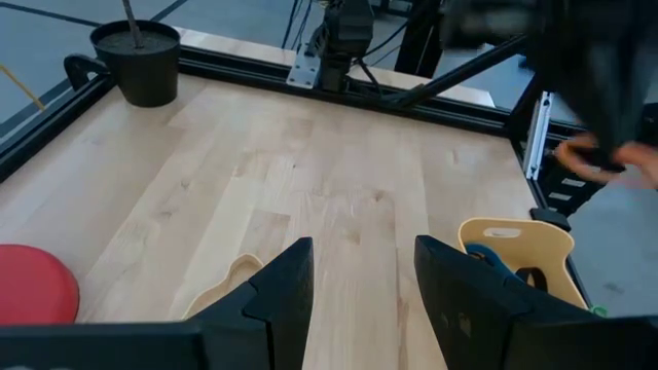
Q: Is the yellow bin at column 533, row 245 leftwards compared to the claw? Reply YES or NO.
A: NO
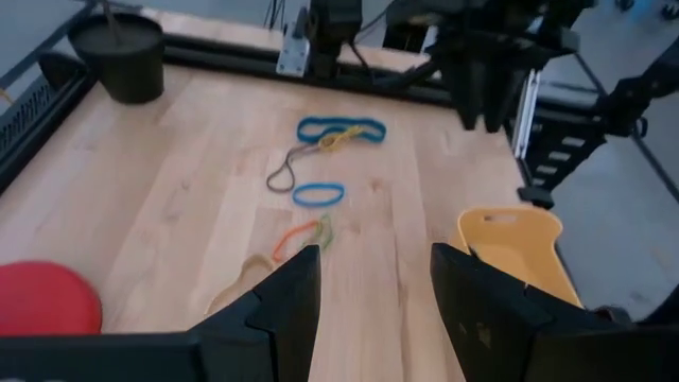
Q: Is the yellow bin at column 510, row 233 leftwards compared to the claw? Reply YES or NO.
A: NO
